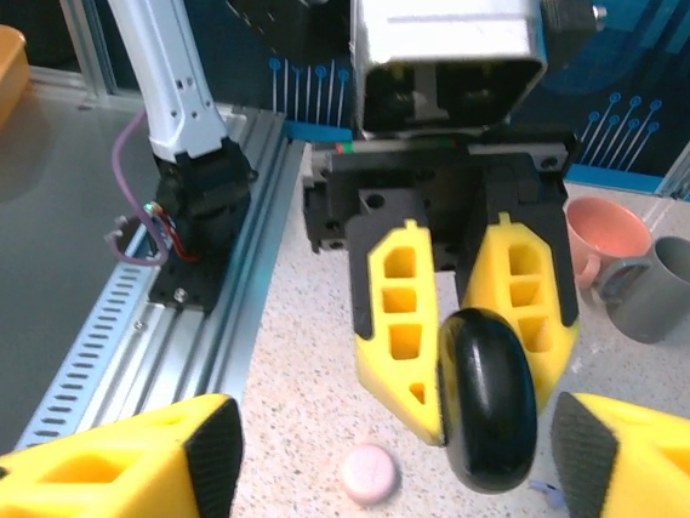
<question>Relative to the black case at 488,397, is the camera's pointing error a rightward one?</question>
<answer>no</answer>
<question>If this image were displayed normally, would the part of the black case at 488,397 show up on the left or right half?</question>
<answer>right</answer>
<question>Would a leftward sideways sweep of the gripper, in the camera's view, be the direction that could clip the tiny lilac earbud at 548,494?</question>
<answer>no</answer>
